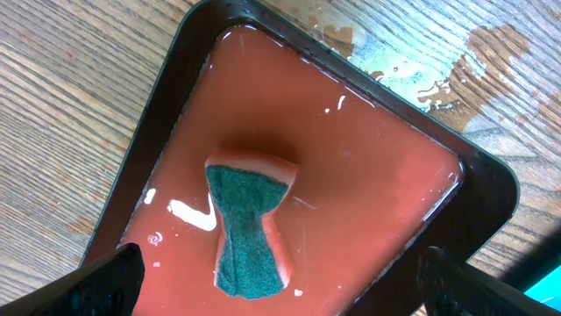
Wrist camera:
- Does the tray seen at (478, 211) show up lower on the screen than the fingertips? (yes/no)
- no
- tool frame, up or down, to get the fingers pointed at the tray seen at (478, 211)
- down
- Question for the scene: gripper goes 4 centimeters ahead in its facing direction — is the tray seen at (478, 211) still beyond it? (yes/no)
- yes
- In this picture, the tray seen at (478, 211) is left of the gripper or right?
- right
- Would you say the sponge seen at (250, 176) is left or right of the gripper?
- left
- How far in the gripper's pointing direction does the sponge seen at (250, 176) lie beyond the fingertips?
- 0.068 meters
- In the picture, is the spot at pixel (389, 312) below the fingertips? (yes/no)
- yes
